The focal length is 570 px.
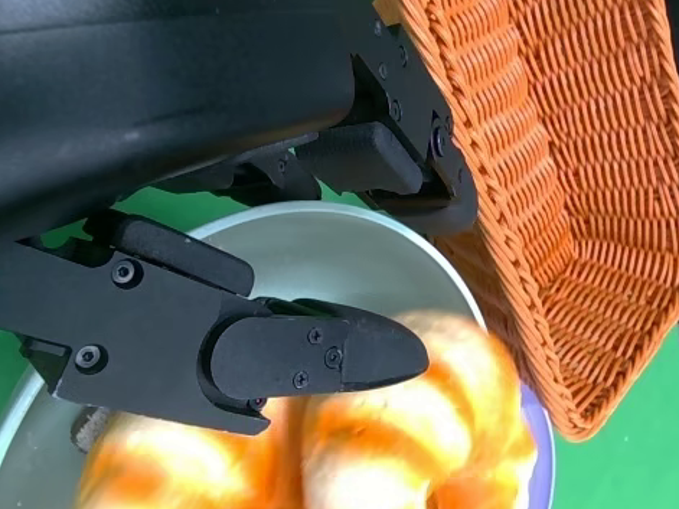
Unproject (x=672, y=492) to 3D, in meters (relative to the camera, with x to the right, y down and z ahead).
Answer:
(0.353, 0.252, 0.570)

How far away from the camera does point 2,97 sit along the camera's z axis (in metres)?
0.064

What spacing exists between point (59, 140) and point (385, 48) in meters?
0.094

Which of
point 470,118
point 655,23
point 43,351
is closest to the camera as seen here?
point 43,351

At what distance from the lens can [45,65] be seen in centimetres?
6.6

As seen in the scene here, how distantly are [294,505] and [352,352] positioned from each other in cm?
5.5

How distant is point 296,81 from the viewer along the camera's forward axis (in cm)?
9.3

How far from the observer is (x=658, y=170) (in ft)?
1.219

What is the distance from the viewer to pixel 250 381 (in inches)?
4.42

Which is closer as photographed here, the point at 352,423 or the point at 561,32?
the point at 352,423

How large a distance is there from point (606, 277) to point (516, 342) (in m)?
0.145

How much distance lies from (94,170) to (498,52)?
338 millimetres

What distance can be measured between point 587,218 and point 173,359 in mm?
381

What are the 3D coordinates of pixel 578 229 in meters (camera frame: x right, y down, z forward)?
(0.182, -0.019, 0.422)

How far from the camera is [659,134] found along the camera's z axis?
1.184ft

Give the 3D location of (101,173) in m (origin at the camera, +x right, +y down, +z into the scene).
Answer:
(-0.030, -0.010, 0.074)

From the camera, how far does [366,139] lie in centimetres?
14.2

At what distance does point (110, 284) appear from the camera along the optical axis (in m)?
0.093

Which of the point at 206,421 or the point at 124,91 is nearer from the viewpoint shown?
the point at 124,91

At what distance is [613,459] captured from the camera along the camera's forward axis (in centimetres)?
48.6

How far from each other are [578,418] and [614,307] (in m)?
0.107

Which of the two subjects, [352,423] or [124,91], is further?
[352,423]

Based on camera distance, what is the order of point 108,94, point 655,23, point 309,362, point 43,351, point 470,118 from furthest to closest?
1. point 655,23
2. point 470,118
3. point 309,362
4. point 43,351
5. point 108,94
